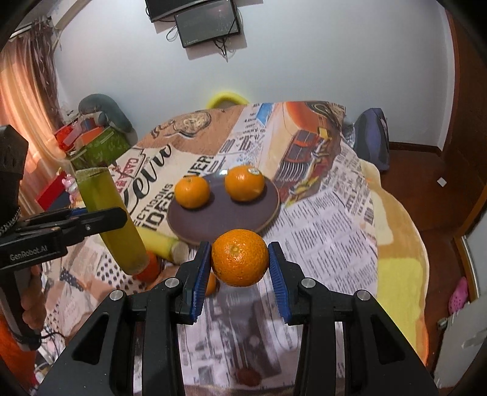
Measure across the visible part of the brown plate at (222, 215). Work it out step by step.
True size ≈ 19.4 cm
Edge pixels: (167, 218), (278, 192)
Apparent size = √((278 − 167)² + (218 − 192)²) = 114 px
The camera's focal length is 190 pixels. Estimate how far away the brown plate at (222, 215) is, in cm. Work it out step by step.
Depth = focal length × true size ÷ apparent size = 190 × 19.4 ÷ 114 = 32.3 cm
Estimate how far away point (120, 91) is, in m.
1.17
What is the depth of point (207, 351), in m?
0.17
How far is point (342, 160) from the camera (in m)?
0.36
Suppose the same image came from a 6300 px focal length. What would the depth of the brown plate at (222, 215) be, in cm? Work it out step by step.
Depth = focal length × true size ÷ apparent size = 6300 × 19.4 ÷ 114 = 1072.1 cm
